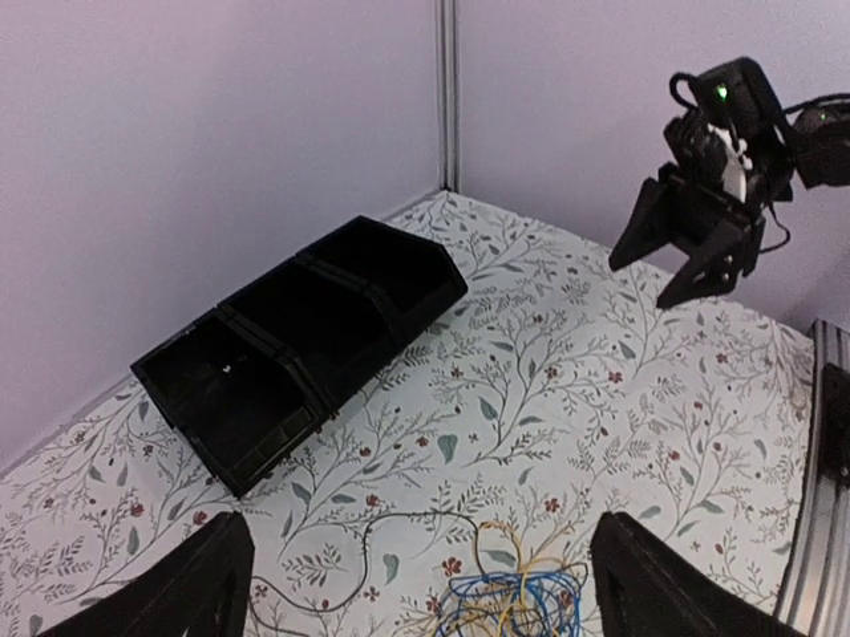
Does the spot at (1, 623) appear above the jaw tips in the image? no
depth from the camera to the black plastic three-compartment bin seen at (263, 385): 48 cm
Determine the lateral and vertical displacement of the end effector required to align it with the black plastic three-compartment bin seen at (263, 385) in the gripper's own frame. left 18 cm / down 19 cm
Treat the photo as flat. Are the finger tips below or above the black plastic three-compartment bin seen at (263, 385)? below
